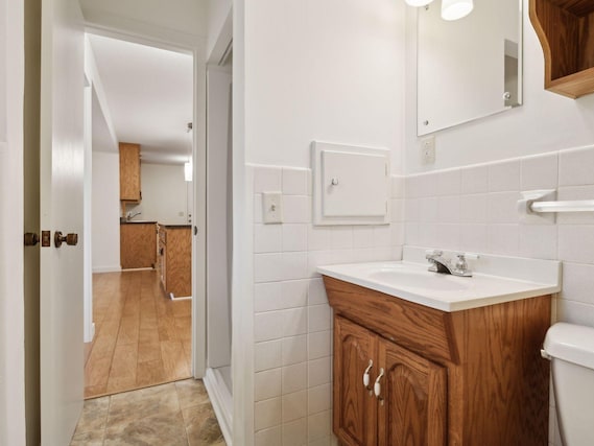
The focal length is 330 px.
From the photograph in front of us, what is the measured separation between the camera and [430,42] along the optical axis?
1.40m

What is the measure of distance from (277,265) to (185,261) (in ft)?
10.3

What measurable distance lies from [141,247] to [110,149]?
6.33ft

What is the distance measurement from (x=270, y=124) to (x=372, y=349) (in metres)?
0.88

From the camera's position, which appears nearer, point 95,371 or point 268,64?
point 268,64

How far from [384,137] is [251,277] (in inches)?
33.3

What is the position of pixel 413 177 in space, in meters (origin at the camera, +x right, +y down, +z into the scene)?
(0.52, -0.21, 1.48)

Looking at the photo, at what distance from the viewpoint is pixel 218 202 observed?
7.01 feet

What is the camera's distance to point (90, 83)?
8.92ft

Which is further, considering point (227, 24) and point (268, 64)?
point (227, 24)

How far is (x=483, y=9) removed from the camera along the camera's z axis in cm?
121

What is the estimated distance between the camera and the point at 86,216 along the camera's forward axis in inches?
116

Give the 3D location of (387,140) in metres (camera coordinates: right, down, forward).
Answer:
(0.41, -0.37, 1.49)

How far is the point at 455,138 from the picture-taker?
4.28 ft

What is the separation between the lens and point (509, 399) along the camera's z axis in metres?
0.89

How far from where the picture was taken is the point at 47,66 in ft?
3.87

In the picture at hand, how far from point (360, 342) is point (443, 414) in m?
0.35

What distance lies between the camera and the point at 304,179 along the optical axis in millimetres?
1307

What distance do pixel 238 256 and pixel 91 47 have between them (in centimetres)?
266

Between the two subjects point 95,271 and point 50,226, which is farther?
point 95,271

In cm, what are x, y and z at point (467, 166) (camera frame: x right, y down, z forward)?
(65, -21, 125)

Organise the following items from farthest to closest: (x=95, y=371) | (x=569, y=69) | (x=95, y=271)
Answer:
1. (x=95, y=271)
2. (x=95, y=371)
3. (x=569, y=69)

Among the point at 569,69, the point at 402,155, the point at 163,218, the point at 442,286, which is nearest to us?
the point at 569,69
